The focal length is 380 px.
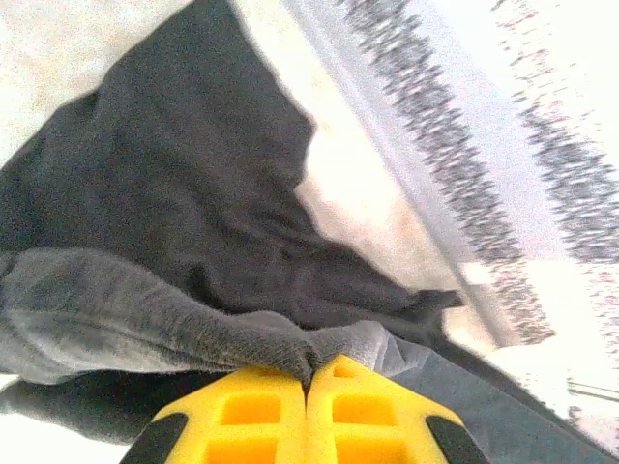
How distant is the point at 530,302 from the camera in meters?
0.672

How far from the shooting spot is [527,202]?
1.670ft

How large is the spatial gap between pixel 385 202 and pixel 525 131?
18.4cm

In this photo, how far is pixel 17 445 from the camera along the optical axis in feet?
0.778

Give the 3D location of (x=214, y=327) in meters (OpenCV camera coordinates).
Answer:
(-0.021, 0.021, 0.088)

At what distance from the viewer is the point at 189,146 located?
1.072ft

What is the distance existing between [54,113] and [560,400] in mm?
886

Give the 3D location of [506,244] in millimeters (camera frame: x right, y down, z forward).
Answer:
(315, 14, 586)

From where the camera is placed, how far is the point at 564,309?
2.125 feet

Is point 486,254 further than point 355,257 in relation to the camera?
Yes

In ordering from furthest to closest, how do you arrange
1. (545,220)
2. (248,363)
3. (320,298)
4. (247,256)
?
1. (545,220)
2. (320,298)
3. (247,256)
4. (248,363)

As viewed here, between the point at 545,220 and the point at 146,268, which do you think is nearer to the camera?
the point at 146,268

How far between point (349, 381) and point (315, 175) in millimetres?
369

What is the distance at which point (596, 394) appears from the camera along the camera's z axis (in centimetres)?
79.1

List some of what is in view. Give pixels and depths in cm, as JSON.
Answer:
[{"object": "cloth", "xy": [192, 222], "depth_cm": 32.5}]

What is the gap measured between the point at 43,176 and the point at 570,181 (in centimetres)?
53.8

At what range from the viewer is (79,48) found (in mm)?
271

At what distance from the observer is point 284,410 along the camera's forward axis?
0.066 m
